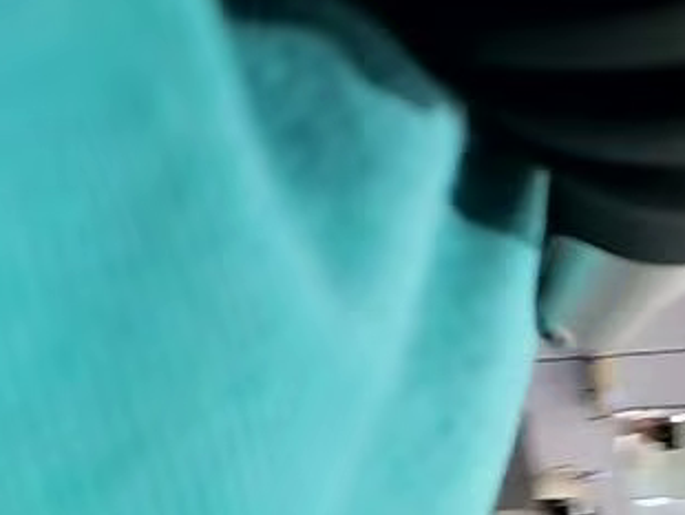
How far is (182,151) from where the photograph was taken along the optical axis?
0.059 m

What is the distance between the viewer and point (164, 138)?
0.190ft

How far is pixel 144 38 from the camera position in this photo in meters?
0.058

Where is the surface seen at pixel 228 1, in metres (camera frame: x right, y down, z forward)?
(-0.011, -0.025, 0.064)

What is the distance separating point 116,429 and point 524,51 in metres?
0.056

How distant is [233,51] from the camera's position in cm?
6.3

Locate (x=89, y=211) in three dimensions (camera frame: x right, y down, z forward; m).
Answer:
(-0.022, -0.004, 0.055)

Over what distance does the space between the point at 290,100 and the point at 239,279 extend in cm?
1.9

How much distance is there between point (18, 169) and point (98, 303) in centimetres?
1.3

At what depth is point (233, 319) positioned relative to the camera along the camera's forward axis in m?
0.061

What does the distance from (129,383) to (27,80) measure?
27mm

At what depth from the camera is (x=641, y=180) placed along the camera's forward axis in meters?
0.089

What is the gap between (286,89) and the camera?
6.7 centimetres

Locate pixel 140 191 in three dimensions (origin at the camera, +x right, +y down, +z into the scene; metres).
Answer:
(-0.018, -0.006, 0.057)

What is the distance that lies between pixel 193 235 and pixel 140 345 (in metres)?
0.011

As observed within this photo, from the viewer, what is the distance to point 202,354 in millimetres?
60

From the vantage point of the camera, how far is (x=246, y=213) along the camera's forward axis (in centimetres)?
6.2

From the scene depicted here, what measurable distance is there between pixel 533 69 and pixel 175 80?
0.041 meters
